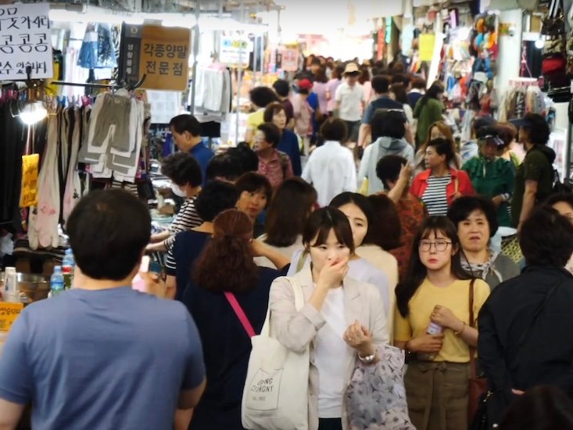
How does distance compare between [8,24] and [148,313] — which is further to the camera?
[8,24]

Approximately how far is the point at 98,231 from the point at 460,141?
12.5 m

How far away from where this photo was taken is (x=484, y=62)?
1642 centimetres

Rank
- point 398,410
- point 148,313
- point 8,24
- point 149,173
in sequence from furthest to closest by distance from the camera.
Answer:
point 149,173, point 8,24, point 398,410, point 148,313

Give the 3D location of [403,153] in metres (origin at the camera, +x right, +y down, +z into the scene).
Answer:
(1.05, -0.55, 9.56)

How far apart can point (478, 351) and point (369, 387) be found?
0.64 metres

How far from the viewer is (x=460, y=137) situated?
51.3 feet

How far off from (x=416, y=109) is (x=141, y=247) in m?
10.4

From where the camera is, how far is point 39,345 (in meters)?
2.73

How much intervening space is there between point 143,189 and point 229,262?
3.99 m

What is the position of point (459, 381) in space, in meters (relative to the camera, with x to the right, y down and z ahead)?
(0.78, 0.75, 4.80)

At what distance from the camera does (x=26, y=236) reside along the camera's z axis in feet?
24.3

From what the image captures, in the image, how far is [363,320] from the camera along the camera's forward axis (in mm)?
4071

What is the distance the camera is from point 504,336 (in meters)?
4.30

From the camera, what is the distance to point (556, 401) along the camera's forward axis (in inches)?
124

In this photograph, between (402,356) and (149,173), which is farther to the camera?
(149,173)

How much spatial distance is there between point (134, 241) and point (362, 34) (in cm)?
3111

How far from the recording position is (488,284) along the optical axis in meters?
5.33

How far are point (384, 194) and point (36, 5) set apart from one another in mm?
2586

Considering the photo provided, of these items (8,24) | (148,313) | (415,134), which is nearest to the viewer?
(148,313)

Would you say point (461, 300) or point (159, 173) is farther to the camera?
point (159, 173)

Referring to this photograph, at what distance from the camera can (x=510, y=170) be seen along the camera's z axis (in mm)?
9291

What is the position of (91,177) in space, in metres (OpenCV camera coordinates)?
(-1.39, -0.27, 7.58)
